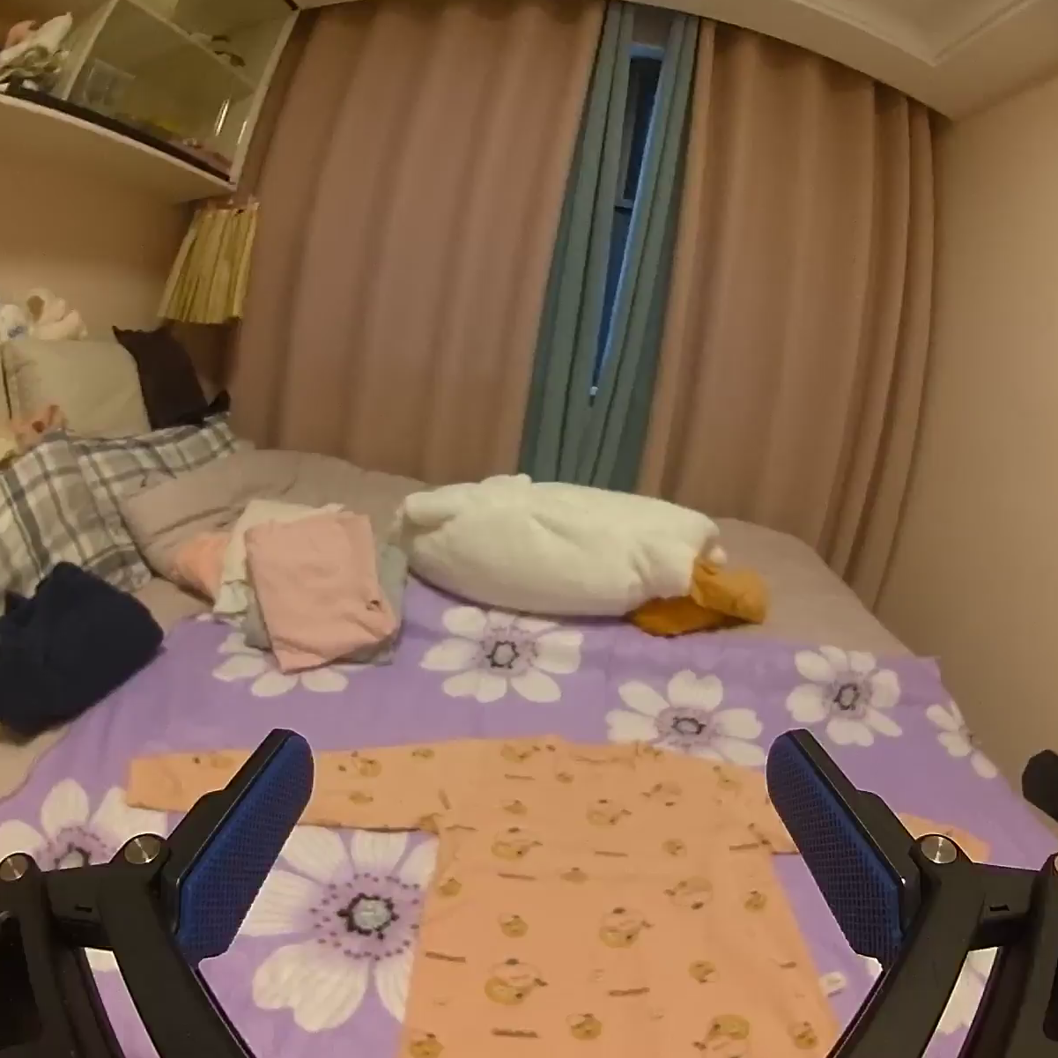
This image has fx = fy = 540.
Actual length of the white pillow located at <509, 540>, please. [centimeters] Approx. 46.4 cm
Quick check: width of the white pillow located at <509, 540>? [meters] Approx. 0.205 m
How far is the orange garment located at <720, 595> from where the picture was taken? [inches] Approx. 32.7 in
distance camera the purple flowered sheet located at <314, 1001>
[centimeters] Approx. 27.0 cm
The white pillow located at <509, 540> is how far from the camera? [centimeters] Approx. 79.7 cm
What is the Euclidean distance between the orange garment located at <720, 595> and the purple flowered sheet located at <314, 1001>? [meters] Approx. 0.763 m
